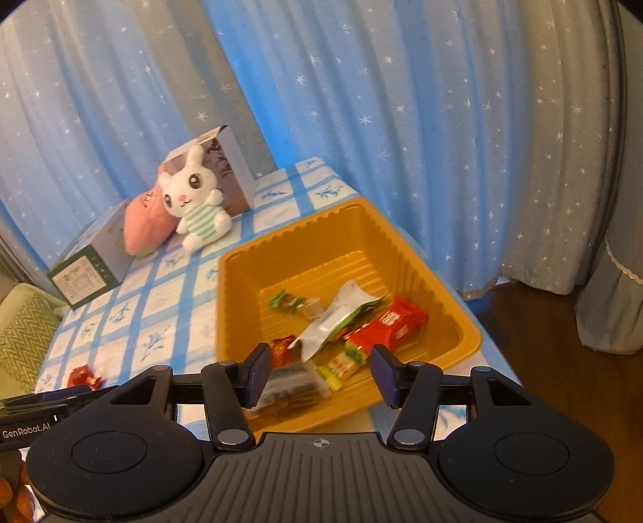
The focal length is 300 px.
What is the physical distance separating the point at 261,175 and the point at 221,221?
12.01 inches

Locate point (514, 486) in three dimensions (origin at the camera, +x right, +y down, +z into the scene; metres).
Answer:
(0.035, 0.038, 0.036)

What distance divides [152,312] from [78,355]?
21.8 centimetres

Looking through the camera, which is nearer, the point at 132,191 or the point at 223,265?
the point at 223,265

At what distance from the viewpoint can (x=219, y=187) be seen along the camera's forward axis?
56.8cm

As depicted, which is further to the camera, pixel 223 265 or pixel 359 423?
pixel 223 265

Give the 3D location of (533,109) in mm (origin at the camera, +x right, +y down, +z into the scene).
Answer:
(639, -507, 626)

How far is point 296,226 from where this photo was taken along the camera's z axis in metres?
0.388

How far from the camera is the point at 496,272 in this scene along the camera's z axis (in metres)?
1.065

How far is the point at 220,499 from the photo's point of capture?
3.9 cm

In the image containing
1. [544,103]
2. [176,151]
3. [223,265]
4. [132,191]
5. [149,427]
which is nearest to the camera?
[149,427]

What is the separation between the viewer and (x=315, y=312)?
1.111 ft

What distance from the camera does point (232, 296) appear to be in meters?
0.342

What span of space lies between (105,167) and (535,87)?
135.8 cm

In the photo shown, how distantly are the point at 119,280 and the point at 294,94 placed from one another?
24.44 inches

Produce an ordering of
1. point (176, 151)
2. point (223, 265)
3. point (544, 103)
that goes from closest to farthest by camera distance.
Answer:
point (223, 265)
point (176, 151)
point (544, 103)

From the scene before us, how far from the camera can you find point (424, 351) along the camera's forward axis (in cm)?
27.0

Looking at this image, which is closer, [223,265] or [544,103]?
[223,265]

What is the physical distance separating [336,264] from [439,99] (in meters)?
0.581

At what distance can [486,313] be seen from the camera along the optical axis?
109.1cm

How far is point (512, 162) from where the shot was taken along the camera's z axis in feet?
2.417

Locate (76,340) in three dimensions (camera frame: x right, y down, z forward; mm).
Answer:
(-527, 134, 483)

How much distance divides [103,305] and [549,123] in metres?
1.301
